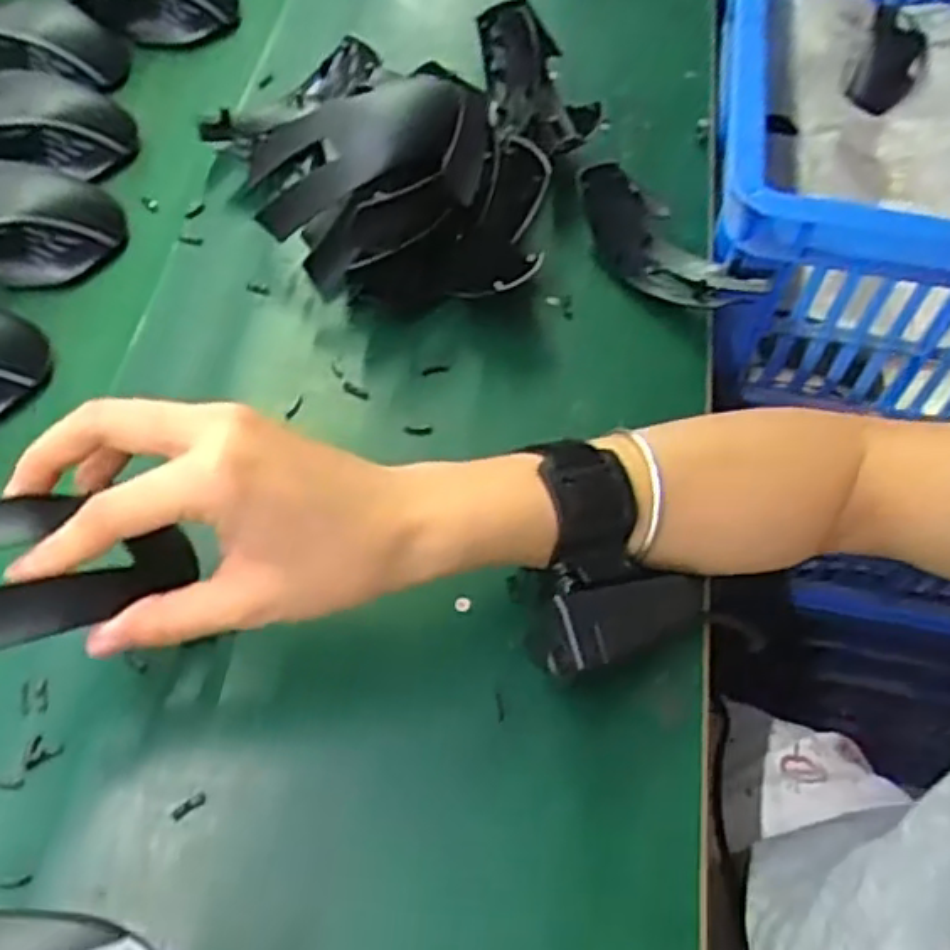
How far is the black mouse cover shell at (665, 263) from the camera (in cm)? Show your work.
Edges: (584, 168), (752, 299)
Actual span: about 12.2 cm
Span in the image = sqrt((752 - 584)^2 + (299 - 168)^2) = 213 px
Focal length: about 940 px
Distance = focal length * actual span / span in the image = 940 * 12.2 / 213 = 53.8 cm
